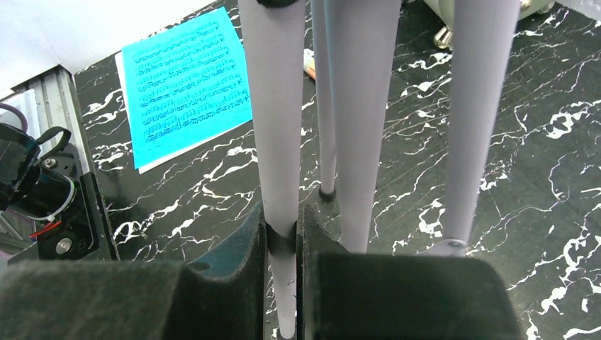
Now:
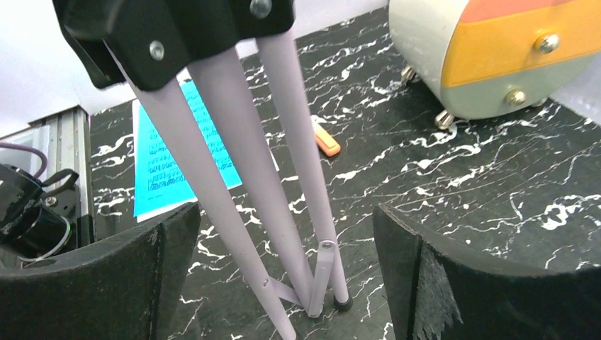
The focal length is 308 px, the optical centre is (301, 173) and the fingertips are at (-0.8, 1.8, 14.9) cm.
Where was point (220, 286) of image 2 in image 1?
[228, 224]
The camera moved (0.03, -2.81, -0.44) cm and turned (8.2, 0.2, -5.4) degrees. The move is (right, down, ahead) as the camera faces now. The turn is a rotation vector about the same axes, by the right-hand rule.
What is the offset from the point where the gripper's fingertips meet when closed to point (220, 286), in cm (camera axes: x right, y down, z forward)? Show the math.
In image 1: (228, 224)
Lens distortion: small
Corrected for the turn = (228, 224) rotated by (-8.2, -0.2, 5.4) degrees = (218, 263)
Shift in y = 263 - 286 = -23 px
Pixels from centre = 263 - 173 = 90 px
Depth = (focal length * move down - pixels from centre * move ahead) / shift = (308 * (-2.81) - 90 * (-0.44)) / (-23) = (-865.48 - (-39.6)) / (-23) = -825.88 / (-23) = 35.9 cm
Right of the camera = (x - centre x) * depth / focal length = (220 - 301) * 35.9 / 308 = -9.4 cm
Down from the camera = (y - centre y) * depth / focal length = (286 - 173) * 35.9 / 308 = 13.2 cm
Offset = (right, down, depth) - fingertips = (-9.4, 13.2, 35.9) - (-0.8, 1.8, 14.9) = (-8.6, 11.4, 21.0) cm
Would closing now pinch that exact spot? no
